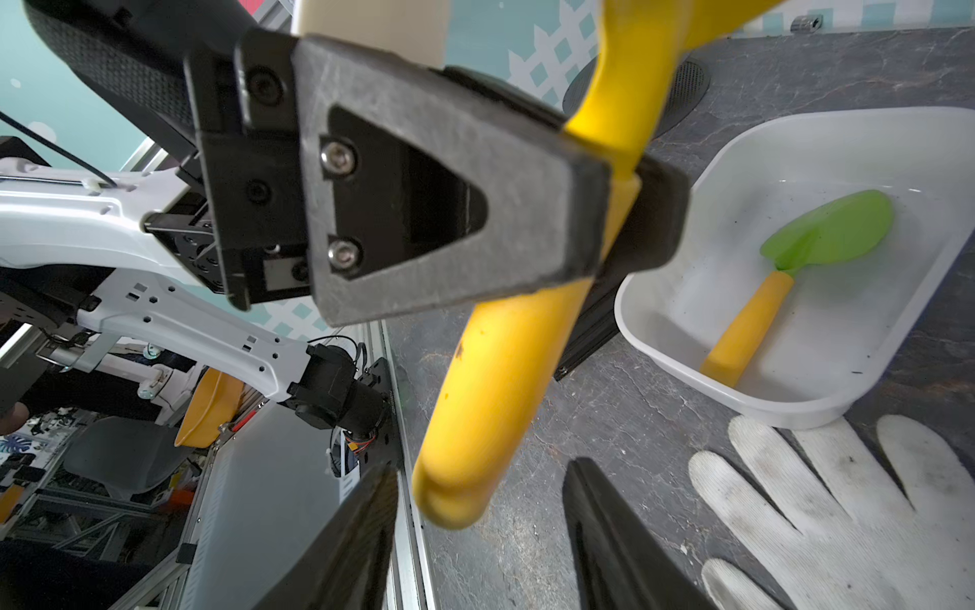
How far in the gripper's pointing direction does the white storage box at [790, 412] lie beyond the fingertips (metres)?
Answer: ~0.091 m
From the jaws, how far left or right is the orange handle at [751, 328] (metres)?
Answer: 0.213 m to the right
Please state the horizontal and vertical adjustment that aligns the gripper's axis with the white glove at [843, 501]. In metres, please.
Answer: 0.223 m to the right and 0.113 m down
How far must I translate sideways so my jaws align with the white storage box at [790, 412] (metres)?
Answer: 0.183 m to the right
After a 0.3 m push forward along its pointing axis, is the end effector still shy of the orange handle at [751, 328]? (Y/N)
Answer: N
